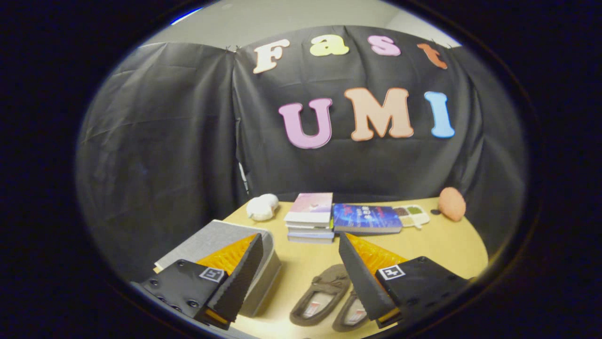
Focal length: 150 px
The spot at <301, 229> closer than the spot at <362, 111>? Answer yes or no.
yes

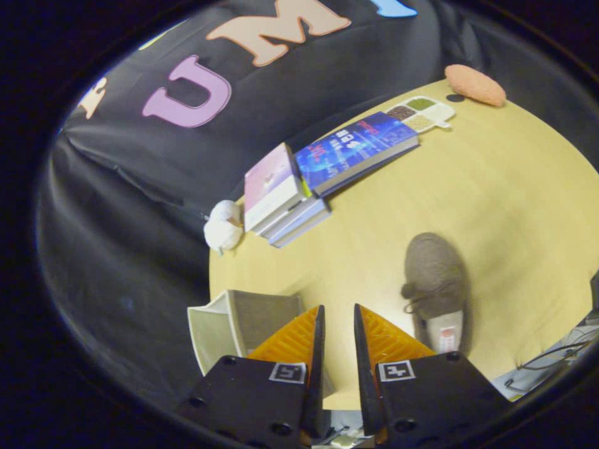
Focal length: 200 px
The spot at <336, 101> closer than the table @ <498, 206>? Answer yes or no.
no

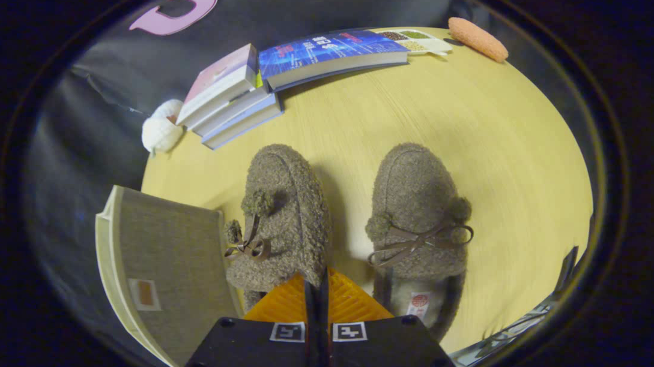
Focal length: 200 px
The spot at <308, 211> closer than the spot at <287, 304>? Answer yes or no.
no

